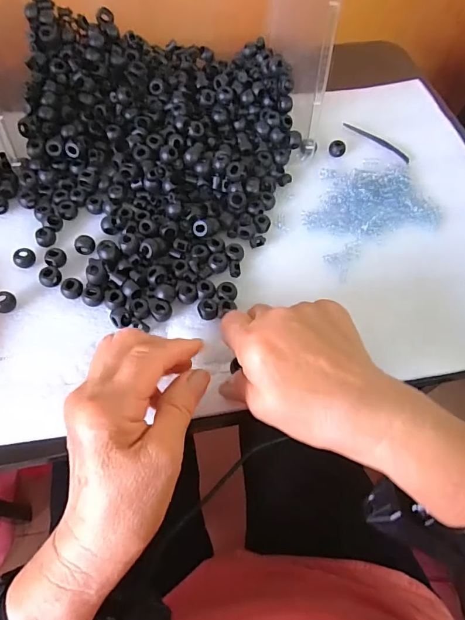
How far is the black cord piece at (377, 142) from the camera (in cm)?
47.7
